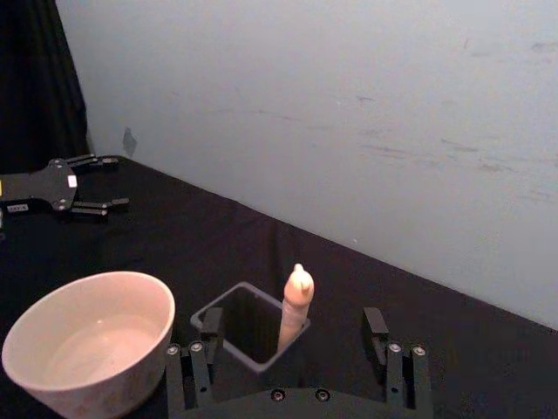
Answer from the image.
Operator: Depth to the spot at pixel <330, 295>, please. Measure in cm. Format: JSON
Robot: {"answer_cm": 42.8}
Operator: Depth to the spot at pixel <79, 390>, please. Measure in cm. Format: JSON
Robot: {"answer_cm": 23.5}
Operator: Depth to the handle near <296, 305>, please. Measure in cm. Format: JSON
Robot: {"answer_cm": 20.0}
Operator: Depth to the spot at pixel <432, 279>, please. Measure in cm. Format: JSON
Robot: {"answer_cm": 46.3}
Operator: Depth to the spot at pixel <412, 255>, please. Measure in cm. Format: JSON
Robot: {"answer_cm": 46.9}
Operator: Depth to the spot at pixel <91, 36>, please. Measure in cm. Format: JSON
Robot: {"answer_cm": 78.0}
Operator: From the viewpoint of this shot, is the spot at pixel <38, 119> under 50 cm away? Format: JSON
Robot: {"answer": false}
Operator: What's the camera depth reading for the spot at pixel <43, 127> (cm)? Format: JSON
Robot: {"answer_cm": 90.4}
